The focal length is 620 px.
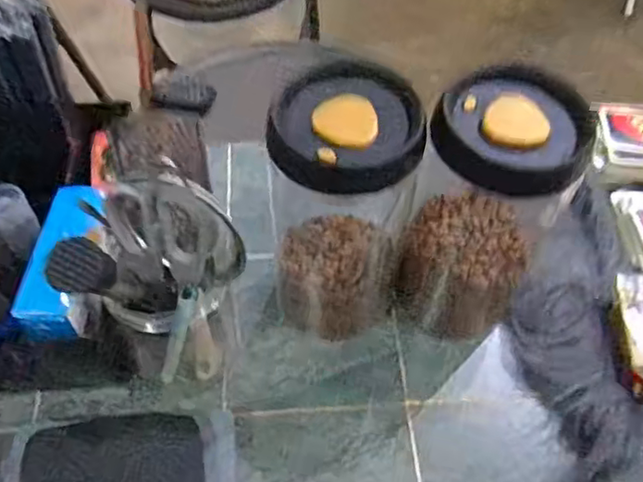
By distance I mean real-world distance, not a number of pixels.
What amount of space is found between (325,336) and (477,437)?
147 mm

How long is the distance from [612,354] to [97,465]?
404 mm

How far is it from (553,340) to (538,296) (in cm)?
4.0

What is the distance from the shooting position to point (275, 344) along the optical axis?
1.751ft

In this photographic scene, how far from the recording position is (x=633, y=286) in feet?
1.691

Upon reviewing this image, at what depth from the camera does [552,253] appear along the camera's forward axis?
572 millimetres

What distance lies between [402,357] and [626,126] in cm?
33.2

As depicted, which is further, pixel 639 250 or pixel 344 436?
pixel 639 250

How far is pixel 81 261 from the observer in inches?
13.38

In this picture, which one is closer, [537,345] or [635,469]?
[635,469]

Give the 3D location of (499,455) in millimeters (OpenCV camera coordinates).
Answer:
(138, 167, 485)

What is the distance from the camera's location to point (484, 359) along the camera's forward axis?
52.7cm

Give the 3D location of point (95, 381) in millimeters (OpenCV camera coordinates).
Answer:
(-182, 113, 500)

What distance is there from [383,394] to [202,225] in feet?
0.744

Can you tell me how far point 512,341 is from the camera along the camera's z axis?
52.7 centimetres

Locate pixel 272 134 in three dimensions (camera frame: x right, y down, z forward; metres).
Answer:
(-0.031, -0.067, 0.387)

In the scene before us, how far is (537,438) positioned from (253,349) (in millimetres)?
240

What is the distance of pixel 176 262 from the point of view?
397mm

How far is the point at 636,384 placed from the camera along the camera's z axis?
0.491 metres

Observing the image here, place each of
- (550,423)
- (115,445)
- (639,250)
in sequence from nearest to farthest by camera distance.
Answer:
(115,445) → (550,423) → (639,250)

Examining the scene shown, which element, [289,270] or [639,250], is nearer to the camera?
[289,270]

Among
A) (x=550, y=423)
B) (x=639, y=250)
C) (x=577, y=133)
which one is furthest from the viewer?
(x=639, y=250)

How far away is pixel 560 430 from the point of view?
487 millimetres
